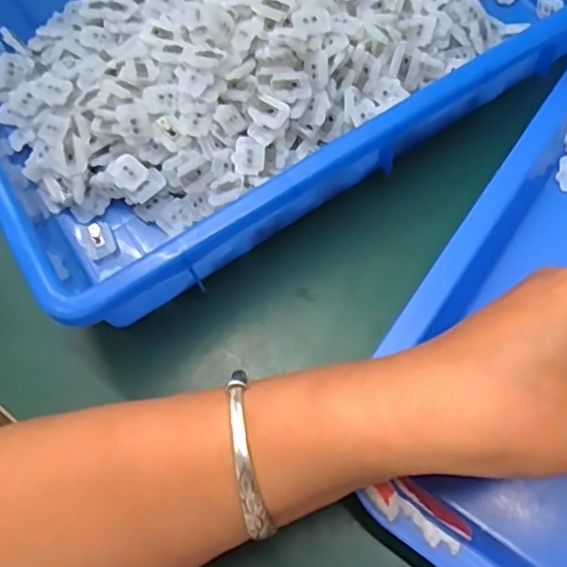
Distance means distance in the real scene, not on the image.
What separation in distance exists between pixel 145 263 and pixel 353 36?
0.577 ft

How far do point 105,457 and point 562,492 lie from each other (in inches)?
7.91

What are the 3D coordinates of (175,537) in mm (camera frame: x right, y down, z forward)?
(-41, 98, 251)

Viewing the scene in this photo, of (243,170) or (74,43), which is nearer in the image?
(243,170)

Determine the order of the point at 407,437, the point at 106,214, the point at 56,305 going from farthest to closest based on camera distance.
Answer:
the point at 106,214, the point at 56,305, the point at 407,437

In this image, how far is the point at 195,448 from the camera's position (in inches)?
9.35

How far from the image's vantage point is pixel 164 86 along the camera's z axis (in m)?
0.342

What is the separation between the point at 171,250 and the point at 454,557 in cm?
17.6

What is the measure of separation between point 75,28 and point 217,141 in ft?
0.496

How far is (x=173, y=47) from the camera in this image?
0.342 m

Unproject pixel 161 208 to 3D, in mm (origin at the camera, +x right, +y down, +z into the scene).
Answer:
(-69, -44, 354)

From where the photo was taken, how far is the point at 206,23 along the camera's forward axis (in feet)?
1.112

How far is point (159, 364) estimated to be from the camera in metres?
0.346

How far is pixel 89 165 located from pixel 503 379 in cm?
26.1

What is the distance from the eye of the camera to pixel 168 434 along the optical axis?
24.3 cm

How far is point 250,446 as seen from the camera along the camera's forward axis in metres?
0.229

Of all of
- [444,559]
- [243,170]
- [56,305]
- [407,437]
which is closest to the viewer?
[407,437]

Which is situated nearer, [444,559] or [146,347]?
[444,559]

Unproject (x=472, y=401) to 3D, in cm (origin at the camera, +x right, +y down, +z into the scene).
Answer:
(6.3, 3.9, 20.1)

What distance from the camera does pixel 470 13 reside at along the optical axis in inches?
14.67

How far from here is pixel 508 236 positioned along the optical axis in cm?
33.0

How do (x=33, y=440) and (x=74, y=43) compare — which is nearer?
(x=33, y=440)

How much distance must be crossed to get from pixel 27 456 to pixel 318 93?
0.225 m
